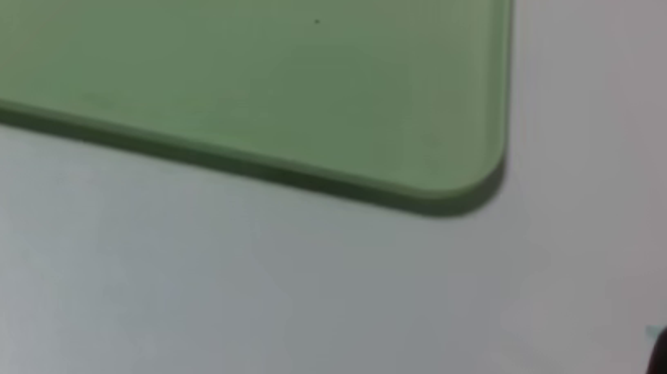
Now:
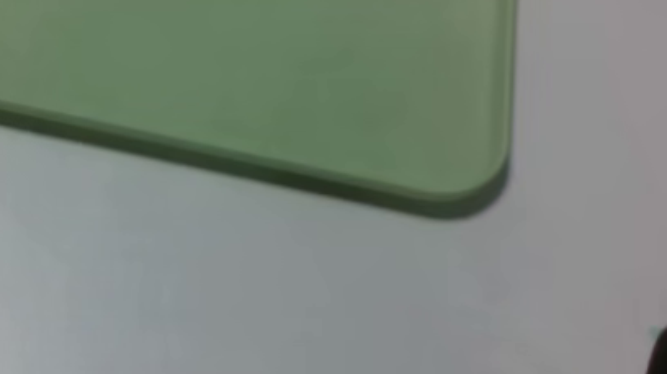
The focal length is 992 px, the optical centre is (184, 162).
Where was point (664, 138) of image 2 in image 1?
[662, 135]
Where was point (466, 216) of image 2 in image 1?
[463, 214]
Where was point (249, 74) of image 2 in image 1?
[246, 71]
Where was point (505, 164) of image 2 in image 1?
[502, 161]
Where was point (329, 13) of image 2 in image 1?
[326, 11]
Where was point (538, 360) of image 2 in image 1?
[536, 358]
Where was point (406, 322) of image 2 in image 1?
[403, 320]
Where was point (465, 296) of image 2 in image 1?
[462, 294]
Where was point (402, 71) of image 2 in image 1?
[400, 68]
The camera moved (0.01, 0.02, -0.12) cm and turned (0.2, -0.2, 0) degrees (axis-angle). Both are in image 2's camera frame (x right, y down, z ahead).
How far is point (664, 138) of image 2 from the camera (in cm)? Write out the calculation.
In image 1: (662, 135)
Lens distortion: too large to triangulate
Depth ≈ 42.4 cm
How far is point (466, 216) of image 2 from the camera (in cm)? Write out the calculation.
In image 1: (463, 214)
Lens distortion: small
Corrected for the turn = (463, 214) rotated by (-0.2, 0.2, 0) degrees = (467, 218)
Shift in y = 218 - 216 = 2 px, too small to triangulate
Depth ≈ 39.9 cm
